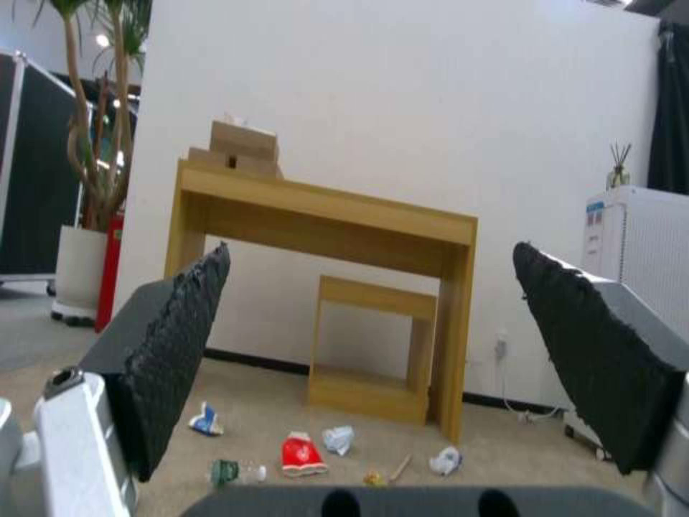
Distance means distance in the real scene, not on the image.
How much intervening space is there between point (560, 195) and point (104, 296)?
9.689 ft

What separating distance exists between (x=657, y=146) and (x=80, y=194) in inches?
176.16

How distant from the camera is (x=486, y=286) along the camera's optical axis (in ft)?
7.251

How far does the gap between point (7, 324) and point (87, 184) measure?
77.0cm

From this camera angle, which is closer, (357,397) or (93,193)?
(357,397)

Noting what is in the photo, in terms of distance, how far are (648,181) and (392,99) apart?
176.3 centimetres

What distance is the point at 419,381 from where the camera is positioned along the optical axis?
68.83 inches

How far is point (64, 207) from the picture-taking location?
288.5 centimetres

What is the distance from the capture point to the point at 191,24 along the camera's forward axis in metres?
2.136

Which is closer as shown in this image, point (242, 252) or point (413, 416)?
point (413, 416)

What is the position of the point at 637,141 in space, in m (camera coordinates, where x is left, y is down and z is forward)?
(-1.966, -0.572, 2.309)

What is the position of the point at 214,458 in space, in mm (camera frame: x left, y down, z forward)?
(411, 480, 1083)

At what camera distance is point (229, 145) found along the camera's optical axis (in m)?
1.560

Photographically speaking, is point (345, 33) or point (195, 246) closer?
point (195, 246)

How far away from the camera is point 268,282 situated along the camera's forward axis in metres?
2.143

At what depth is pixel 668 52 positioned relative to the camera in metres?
2.282

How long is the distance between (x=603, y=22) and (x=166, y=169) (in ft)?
9.633

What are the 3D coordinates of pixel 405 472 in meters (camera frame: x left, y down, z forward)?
(-0.211, 0.565, 1.199)

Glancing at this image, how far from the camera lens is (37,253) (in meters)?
2.686

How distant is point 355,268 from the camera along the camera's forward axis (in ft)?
7.246

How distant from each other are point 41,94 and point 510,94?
3.316m
